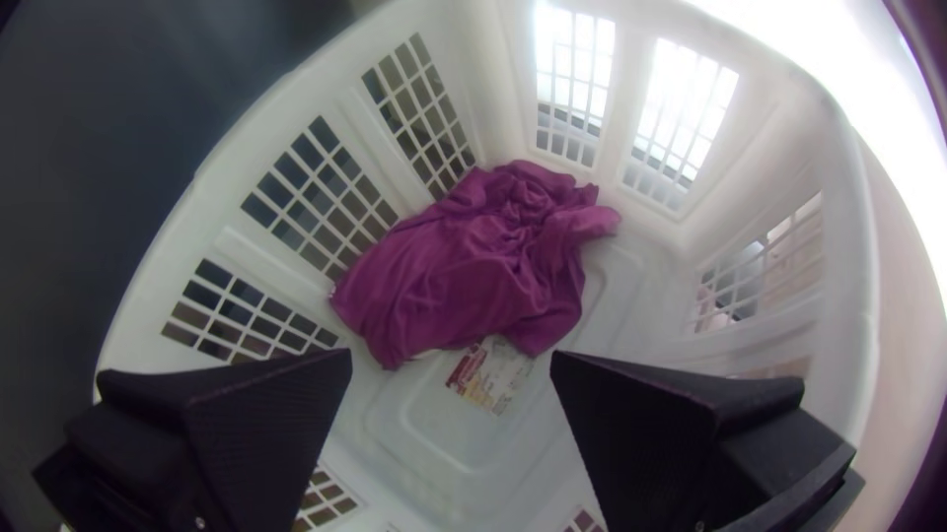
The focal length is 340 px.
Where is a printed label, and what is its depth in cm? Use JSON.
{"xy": [493, 377], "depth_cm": 30.9}
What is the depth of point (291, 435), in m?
0.070
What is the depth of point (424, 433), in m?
0.300
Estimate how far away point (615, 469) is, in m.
0.067
